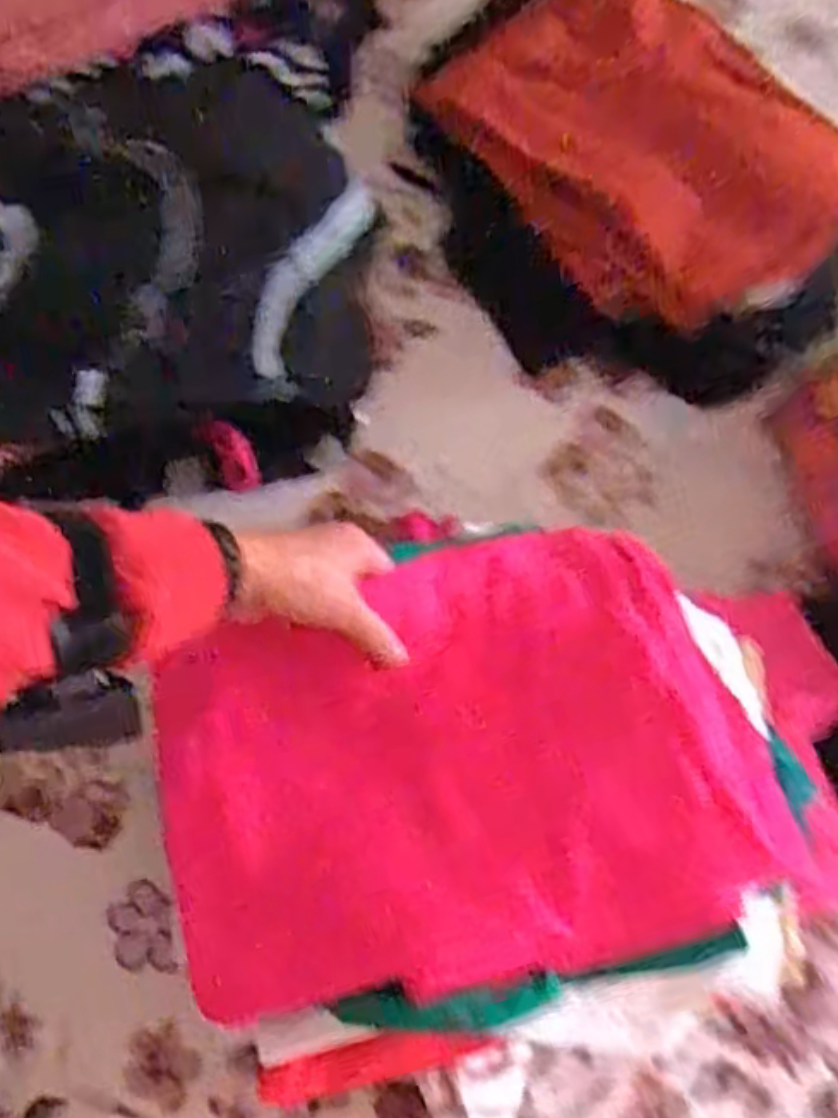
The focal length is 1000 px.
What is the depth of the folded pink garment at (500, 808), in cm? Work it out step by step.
Opposite edges: (161, 825), (811, 703)
Physical size ≈ 34.5 cm
Apparent size = √((811 - 161)² + (825 - 703)²) = 661 px
Distance = focal length × physical size / apparent size = 1000 × 34.5 / 661 = 52.2 cm
